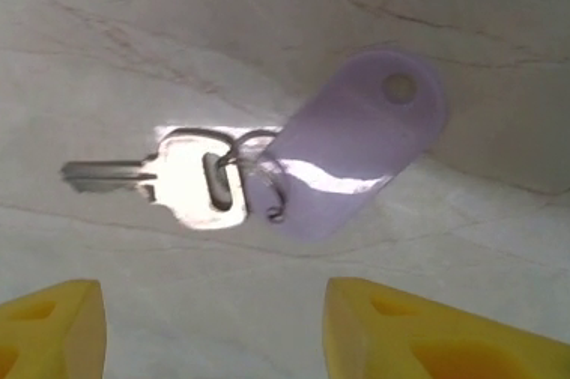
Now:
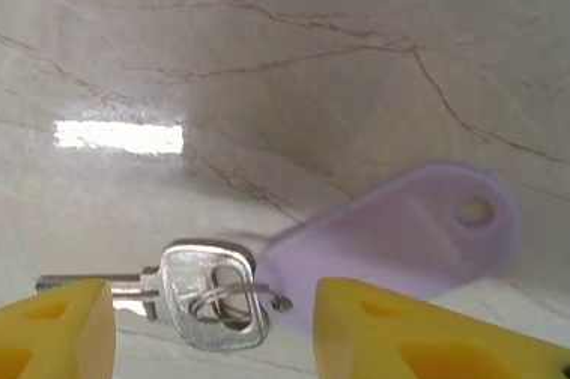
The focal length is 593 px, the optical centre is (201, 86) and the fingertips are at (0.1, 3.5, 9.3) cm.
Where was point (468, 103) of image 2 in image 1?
out of view
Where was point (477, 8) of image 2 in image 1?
out of view
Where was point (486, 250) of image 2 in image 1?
[419, 123]
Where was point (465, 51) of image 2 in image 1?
out of view
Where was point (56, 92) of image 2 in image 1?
[50, 19]
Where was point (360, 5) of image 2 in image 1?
out of view
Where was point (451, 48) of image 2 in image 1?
out of view
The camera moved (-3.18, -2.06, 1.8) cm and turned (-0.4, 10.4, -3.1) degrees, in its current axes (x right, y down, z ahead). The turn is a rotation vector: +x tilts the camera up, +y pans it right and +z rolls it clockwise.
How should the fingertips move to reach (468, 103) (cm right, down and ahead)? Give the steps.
Same point in image 1: out of view, so can't triangulate
Depth by eye ≈ 9.1 cm
Right of the camera = (x - centre x) × depth / focal length = (468 - 201) × 9.1 / 593 = 4.1 cm
Down from the camera = (y - centre y) × depth / focal length = (103 - 86) × 9.1 / 593 = 0.3 cm
Offset = (right, down, depth) - fingertips = (4.1, 0.3, 9.1) - (0.1, 3.5, 9.3) = (4.0, -3.2, -0.2) cm
Between the fingers? no
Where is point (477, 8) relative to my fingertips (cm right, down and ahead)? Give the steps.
Same point in image 1: out of view, so can't triangulate
Depth by eye ≈ 8.6 cm
Right of the camera = (x - centre x) × depth / focal length = (477 - 201) × 8.6 / 593 = 4.0 cm
Down from the camera = (y - centre y) × depth / focal length = (8 - 86) × 8.6 / 593 = -1.1 cm
Offset = (right, down, depth) - fingertips = (4.0, -1.1, 8.6) - (0.1, 3.5, 9.3) = (3.9, -4.6, -0.7) cm
Between the fingers? no
